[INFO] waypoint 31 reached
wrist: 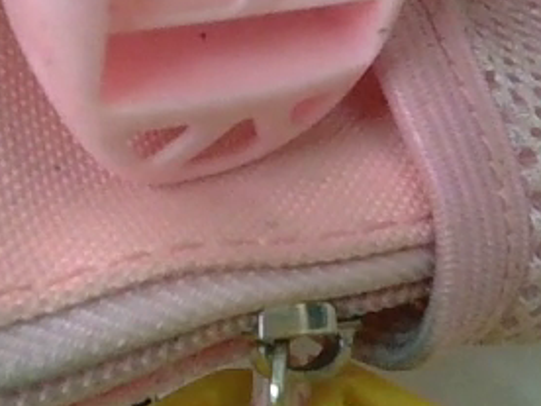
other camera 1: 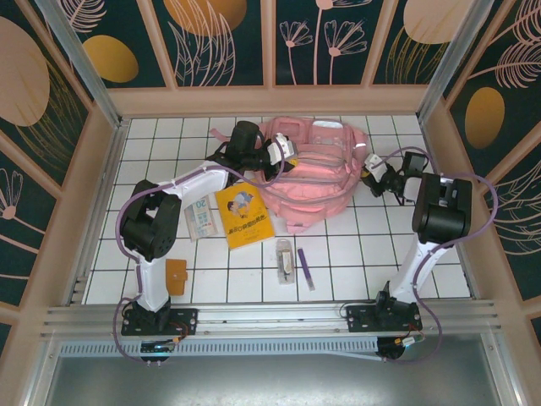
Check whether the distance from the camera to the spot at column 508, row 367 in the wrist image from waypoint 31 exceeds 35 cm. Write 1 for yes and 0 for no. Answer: 0
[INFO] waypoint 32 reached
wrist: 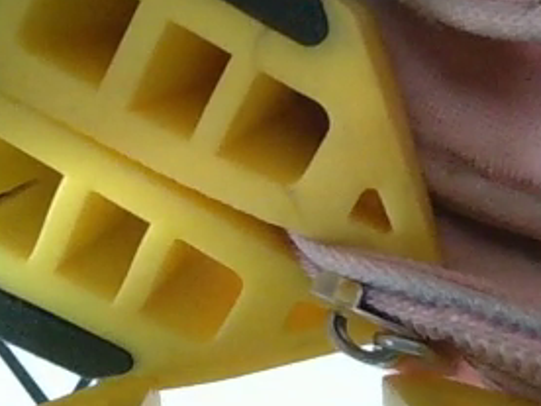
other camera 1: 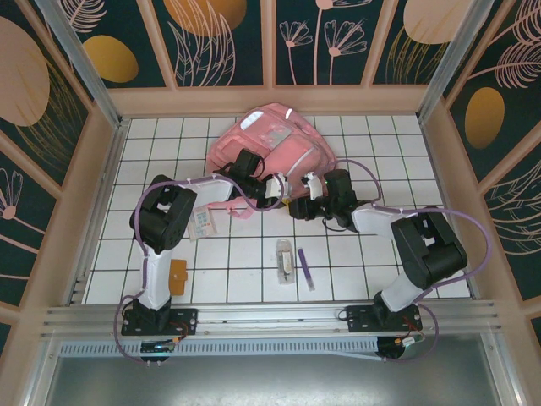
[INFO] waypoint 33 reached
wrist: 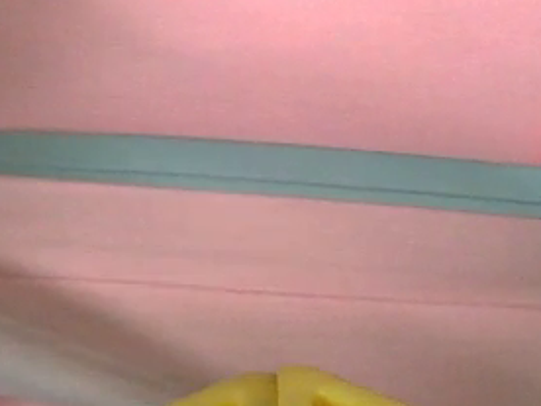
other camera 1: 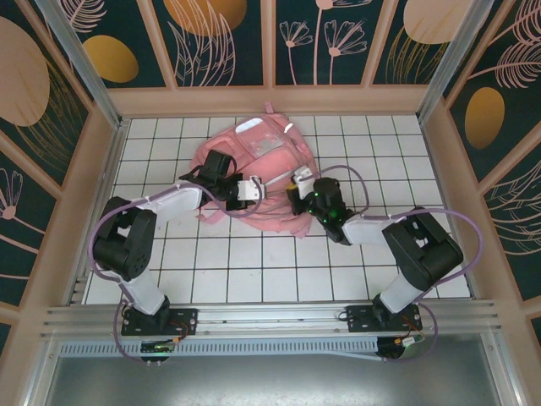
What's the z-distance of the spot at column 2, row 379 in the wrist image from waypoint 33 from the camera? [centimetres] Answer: 13 cm
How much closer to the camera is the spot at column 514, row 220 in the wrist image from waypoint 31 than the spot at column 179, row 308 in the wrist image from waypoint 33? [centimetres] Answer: 6 cm
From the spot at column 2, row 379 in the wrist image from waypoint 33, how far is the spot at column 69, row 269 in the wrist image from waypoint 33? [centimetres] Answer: 2 cm
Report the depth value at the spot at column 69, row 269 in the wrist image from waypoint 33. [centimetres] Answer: 14 cm
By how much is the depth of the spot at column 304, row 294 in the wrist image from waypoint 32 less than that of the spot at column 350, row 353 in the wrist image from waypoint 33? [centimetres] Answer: 5 cm
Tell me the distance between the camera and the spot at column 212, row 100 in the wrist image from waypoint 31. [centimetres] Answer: 7 cm
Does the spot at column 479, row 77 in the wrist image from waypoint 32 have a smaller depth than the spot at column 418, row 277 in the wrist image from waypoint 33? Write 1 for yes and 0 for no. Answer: 1
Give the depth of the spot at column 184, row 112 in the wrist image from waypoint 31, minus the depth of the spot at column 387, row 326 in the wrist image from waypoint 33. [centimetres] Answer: -7 cm
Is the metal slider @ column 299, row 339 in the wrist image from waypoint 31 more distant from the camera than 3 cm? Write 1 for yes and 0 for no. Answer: 1
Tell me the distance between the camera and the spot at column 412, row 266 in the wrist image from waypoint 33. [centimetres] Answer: 14 cm
